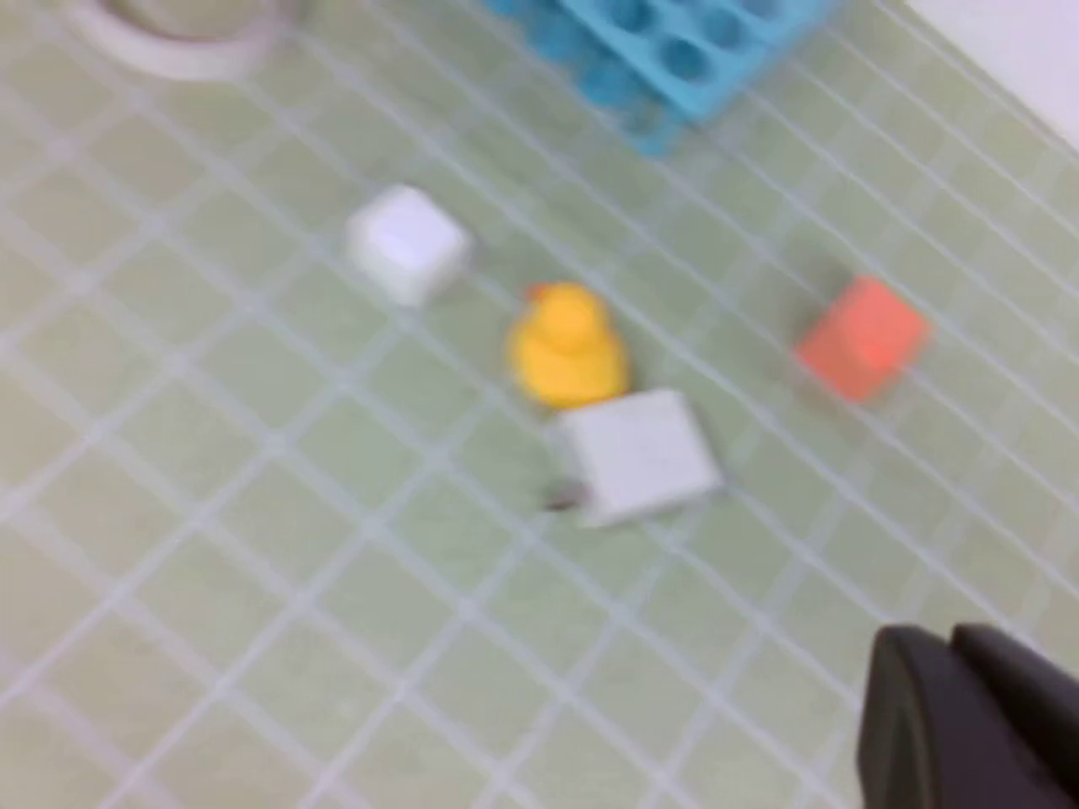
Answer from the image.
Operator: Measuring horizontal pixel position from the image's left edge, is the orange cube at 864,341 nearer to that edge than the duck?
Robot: no
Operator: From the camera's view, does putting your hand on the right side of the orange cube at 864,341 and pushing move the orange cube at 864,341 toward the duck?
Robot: yes
